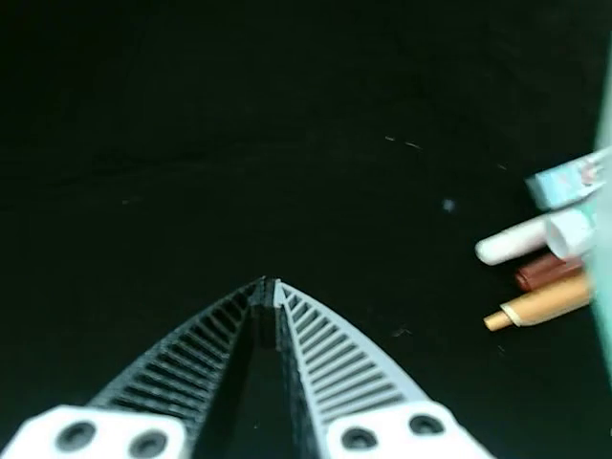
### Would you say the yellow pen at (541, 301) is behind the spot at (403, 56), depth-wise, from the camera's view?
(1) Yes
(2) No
(2) No

